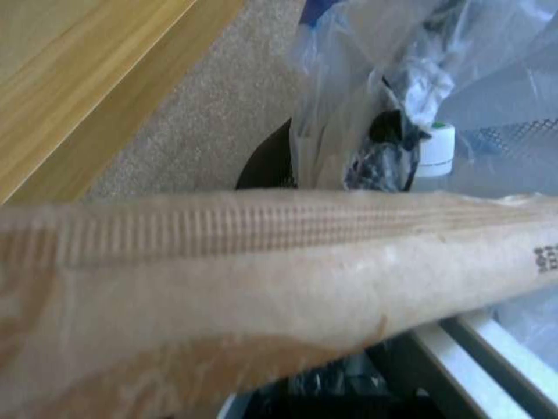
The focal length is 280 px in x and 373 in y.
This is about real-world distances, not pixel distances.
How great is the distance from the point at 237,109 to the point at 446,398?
1.252 feet

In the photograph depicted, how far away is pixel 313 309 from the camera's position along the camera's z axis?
0.235 ft

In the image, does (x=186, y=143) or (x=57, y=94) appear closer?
(x=57, y=94)

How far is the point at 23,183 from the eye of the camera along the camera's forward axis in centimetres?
23.7

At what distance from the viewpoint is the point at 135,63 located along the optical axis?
29.2 centimetres

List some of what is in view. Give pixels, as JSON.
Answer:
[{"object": "white cap", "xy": [435, 152]}, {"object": "crinkly clear bag", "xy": [361, 63]}]

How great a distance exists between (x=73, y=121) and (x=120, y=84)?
52 millimetres

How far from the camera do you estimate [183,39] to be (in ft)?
1.152

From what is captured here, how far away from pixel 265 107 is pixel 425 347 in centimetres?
38.0

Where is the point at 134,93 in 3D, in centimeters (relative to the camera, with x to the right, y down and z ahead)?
(-16.2, -9.9, 31.5)

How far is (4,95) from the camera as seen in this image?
247 millimetres

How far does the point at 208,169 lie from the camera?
14.93 inches

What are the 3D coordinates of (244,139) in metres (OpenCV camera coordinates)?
(-0.049, -0.078, 0.406)

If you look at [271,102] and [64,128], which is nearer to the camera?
[64,128]

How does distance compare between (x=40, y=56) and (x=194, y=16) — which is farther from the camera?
(x=194, y=16)

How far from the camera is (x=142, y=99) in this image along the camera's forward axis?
0.335m

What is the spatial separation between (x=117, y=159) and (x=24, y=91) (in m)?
0.105

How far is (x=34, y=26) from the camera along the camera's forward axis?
269mm
